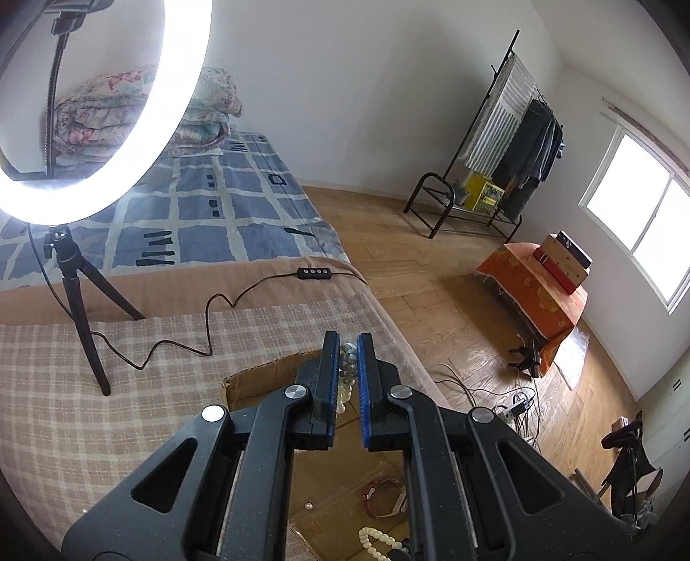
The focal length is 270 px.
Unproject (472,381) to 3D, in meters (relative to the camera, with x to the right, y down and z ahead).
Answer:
(0.487, 0.422, 0.885)

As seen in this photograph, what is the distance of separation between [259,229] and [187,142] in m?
0.524

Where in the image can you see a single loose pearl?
(307, 506)

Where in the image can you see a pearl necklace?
(347, 367)

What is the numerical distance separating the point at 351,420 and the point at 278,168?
2.923 feet

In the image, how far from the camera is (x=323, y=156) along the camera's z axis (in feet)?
5.127

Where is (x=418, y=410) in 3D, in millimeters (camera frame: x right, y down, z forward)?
(21, 40, 67)

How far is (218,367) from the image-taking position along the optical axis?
1.010 feet

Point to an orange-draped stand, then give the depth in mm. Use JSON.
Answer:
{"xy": [535, 298], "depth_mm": 1220}

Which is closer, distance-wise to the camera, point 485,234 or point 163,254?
point 163,254

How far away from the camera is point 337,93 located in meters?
1.283

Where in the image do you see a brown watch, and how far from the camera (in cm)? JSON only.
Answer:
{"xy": [386, 496], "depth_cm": 22.9}

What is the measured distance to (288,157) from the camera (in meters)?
1.457

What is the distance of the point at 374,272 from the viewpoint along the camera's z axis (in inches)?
47.18

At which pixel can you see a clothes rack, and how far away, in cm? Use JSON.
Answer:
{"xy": [509, 143], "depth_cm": 160.4}

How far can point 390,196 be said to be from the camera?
2072 mm

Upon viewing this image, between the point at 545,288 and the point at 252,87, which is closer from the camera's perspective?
the point at 252,87

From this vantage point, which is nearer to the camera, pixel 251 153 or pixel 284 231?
pixel 284 231

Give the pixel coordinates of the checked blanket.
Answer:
(86,414)

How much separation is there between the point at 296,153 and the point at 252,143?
428 mm

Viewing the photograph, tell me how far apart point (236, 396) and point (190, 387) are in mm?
65

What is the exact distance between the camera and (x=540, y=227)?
2425 millimetres

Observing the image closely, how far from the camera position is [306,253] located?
0.587 m
